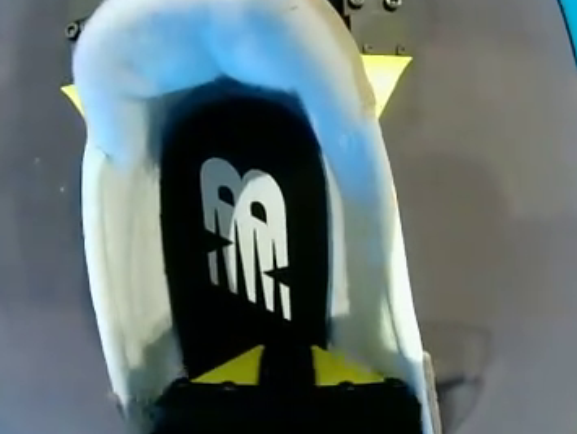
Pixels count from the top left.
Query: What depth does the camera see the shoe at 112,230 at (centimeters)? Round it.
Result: It's 7 cm away.
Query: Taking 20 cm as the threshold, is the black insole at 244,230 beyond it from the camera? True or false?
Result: false
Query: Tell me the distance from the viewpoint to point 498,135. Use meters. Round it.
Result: Maybe 0.17 m.
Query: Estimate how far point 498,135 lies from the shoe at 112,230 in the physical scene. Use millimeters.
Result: It comes to 197 mm.
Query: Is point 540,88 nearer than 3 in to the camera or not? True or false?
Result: false
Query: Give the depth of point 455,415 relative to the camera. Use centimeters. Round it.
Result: Its depth is about 19 cm.
